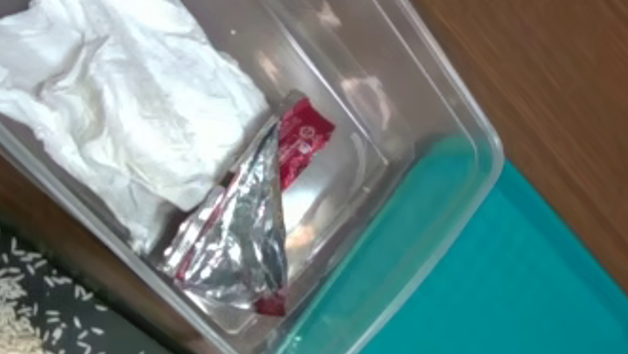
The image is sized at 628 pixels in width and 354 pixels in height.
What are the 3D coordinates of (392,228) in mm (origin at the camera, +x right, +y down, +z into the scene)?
(50, 33, 393)

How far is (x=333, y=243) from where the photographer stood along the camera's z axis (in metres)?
0.401

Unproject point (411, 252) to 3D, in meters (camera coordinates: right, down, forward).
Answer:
(0.054, 0.042, 0.338)

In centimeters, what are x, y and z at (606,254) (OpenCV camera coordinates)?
(25.0, 6.7, 51.8)

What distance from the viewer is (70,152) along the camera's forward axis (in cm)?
30.6

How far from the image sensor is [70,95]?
0.311 metres

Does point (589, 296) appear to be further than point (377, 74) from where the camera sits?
Yes

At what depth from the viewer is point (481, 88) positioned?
0.466 m

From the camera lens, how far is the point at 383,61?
0.376 m

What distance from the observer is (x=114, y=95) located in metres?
0.317

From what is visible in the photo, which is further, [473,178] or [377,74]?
[377,74]

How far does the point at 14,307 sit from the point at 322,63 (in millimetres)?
233

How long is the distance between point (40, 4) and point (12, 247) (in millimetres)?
126

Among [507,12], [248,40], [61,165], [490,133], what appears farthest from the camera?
[507,12]

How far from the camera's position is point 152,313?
35.4cm

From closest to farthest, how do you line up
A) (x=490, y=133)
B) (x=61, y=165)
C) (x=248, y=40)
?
(x=61, y=165)
(x=490, y=133)
(x=248, y=40)

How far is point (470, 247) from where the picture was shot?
0.453 m

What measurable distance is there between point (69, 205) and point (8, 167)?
0.127ft

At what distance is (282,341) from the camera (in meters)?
0.376

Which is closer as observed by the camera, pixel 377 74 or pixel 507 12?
pixel 377 74

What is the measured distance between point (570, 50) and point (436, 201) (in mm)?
226

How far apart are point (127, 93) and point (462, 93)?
17.3 cm

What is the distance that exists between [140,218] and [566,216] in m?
0.344
